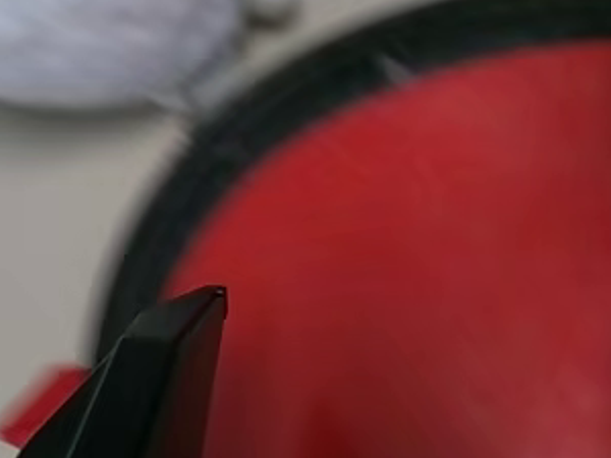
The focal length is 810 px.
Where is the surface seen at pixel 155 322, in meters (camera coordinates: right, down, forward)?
(-0.020, 0.013, 0.112)

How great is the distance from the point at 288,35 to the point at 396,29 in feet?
0.142

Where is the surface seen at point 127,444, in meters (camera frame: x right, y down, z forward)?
(-0.019, 0.023, 0.087)

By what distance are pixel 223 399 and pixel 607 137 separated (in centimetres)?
11.1

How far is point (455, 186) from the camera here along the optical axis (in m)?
0.191

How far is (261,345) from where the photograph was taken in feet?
0.588

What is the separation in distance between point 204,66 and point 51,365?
95 mm

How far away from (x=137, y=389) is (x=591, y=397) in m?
0.102

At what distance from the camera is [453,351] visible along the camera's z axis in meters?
0.171

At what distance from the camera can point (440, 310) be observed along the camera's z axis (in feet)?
0.575

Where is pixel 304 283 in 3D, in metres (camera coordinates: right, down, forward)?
(0.000, 0.013, 0.184)

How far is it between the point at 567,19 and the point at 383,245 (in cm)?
8.0

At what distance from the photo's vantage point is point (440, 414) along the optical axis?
0.165 meters

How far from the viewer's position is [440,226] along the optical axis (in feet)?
0.608

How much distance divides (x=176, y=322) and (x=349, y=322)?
0.236 ft

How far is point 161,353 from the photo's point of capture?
103mm

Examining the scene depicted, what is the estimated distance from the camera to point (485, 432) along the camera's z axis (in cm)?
16.1

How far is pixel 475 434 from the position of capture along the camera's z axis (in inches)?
6.36
